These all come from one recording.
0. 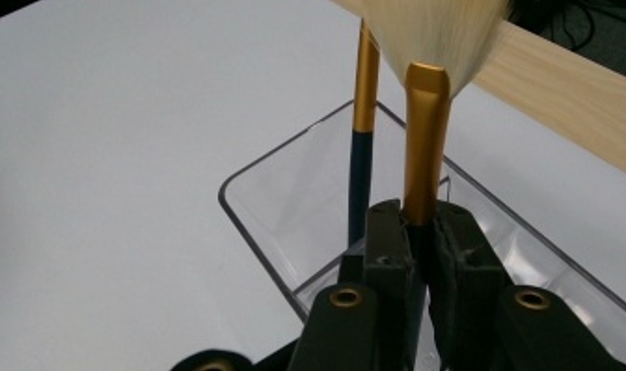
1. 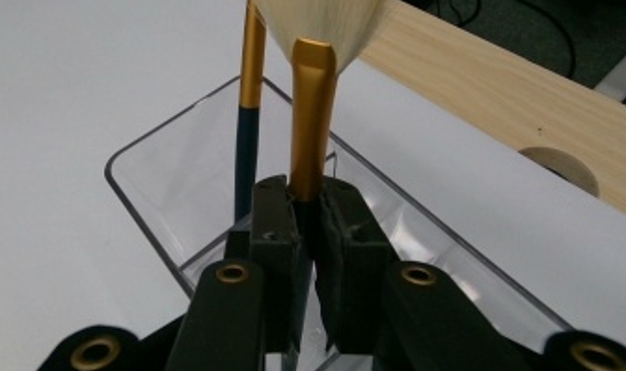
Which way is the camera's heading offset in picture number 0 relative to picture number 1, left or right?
Left
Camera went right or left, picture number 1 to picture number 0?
Left
